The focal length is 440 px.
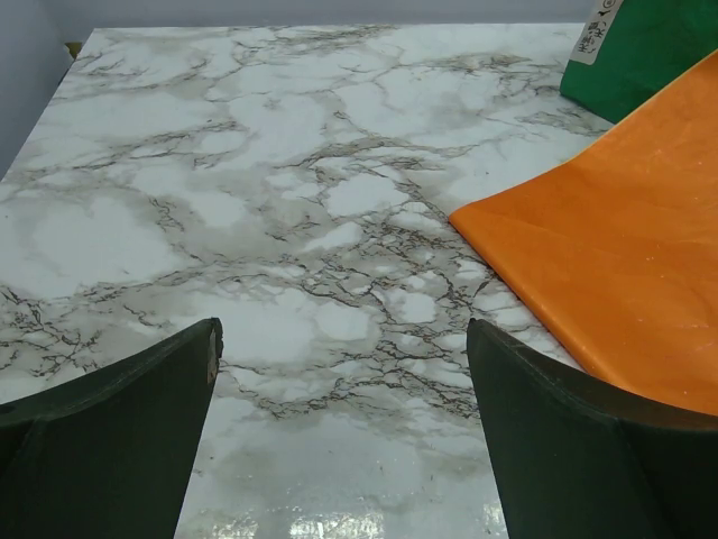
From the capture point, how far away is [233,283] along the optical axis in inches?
10.56

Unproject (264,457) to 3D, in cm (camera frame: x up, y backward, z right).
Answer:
(-8.8, -21.0, -4.7)

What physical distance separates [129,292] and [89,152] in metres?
0.15

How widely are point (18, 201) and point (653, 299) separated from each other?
16.64 inches

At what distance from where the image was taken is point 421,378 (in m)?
0.23

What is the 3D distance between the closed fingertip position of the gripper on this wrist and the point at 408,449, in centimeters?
9.6

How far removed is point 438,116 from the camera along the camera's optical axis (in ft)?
1.20

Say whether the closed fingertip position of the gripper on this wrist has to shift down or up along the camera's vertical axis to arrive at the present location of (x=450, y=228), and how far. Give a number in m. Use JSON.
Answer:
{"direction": "up", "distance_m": 0.050}

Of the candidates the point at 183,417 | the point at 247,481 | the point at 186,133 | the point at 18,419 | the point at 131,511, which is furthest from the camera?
the point at 186,133

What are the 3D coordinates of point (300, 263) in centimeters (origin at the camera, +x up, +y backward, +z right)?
(0.7, -27.7, -3.9)

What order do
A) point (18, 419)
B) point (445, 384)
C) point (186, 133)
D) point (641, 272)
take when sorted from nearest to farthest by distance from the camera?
1. point (18, 419)
2. point (445, 384)
3. point (641, 272)
4. point (186, 133)

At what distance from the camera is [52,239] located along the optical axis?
0.29 m

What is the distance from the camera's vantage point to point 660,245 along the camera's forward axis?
0.28 m

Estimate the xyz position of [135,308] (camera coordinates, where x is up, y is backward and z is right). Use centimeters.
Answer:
(-2.0, -25.8, -13.4)

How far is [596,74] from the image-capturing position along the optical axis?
35.0 cm

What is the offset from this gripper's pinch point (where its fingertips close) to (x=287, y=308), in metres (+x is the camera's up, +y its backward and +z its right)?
(-0.001, -0.109, -0.037)

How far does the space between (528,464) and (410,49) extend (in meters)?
0.42

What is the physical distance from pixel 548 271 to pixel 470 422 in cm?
10.7

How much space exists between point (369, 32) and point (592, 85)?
0.22 metres

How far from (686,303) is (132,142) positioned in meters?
0.40

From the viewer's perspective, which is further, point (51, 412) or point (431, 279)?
point (431, 279)

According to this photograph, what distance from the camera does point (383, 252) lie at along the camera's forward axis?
0.929ft

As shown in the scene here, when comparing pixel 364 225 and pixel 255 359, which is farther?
pixel 364 225

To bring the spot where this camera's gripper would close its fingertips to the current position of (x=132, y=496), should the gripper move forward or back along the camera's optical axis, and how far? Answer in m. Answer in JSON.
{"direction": "back", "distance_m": 0.056}

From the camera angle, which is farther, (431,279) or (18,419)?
(431,279)

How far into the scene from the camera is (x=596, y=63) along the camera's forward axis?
345 mm

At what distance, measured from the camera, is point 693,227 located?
28.7cm
